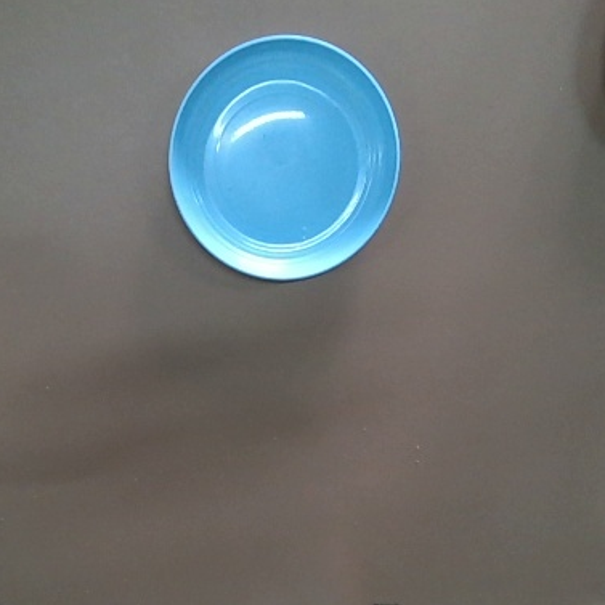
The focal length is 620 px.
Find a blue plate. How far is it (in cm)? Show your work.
Pixel: (283, 159)
Edges: (200, 241), (368, 73)
Apparent size = √((368 - 200)² + (241 - 73)²) = 238 px
Physical size ≈ 19.6 cm
Distance from the camera = focal length · physical size / apparent size = 620 · 19.6 / 238 = 51.1 cm
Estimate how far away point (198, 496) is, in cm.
64.0
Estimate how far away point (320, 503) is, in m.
0.652
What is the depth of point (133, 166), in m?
0.544
